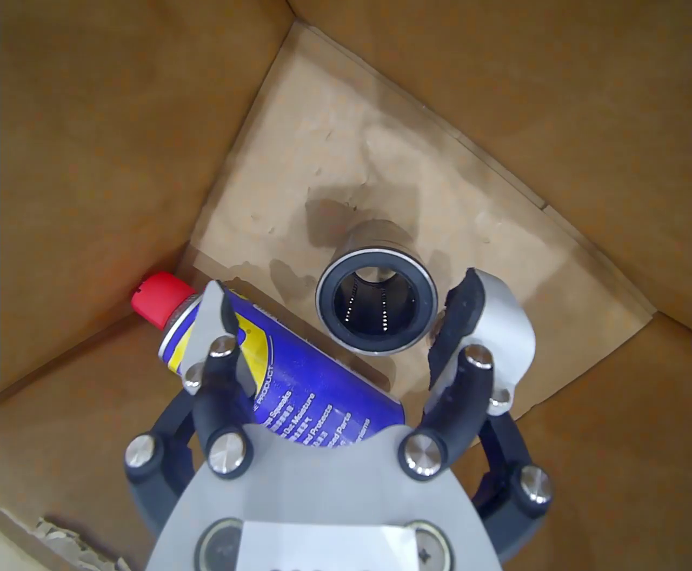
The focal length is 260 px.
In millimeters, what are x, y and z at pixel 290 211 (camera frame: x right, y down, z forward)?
(-35, -41, 170)

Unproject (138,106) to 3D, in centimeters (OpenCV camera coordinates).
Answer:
(-7.8, -6.4, 9.2)

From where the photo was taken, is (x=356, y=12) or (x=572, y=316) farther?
(x=572, y=316)

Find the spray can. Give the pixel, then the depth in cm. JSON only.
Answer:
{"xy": [292, 373], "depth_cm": 15.1}

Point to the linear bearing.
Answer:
(377,300)

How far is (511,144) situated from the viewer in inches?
4.38

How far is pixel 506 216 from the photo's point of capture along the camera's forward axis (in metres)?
0.151

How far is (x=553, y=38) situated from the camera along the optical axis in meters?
0.049

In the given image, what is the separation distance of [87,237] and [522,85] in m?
0.176

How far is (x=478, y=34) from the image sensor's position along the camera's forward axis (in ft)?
0.211

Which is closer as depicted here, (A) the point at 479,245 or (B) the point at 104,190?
(B) the point at 104,190

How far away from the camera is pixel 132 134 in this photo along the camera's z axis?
98 millimetres

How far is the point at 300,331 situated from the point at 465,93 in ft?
0.576

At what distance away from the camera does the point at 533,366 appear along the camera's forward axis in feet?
0.598

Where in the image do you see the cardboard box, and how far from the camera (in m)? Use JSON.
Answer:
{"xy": [109, 134], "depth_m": 0.089}

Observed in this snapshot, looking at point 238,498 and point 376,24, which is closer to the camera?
point 238,498

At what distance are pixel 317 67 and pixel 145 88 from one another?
0.296 ft

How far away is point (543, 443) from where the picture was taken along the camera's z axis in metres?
0.169

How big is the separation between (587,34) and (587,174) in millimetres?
63

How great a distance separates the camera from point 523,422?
0.627 feet
